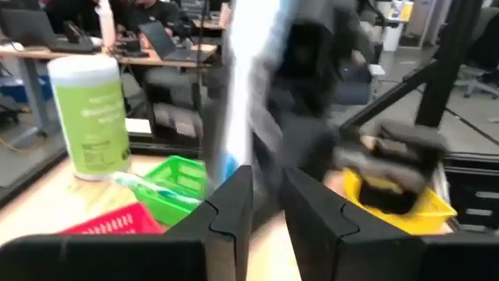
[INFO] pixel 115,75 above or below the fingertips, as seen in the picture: above
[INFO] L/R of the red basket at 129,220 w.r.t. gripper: left
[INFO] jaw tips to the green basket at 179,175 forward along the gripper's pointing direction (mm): 363
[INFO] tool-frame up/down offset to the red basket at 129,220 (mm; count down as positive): 195
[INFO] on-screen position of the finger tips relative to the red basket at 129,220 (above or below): above
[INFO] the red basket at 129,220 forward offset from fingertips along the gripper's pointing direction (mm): 230
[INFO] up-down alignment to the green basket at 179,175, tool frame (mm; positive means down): 197
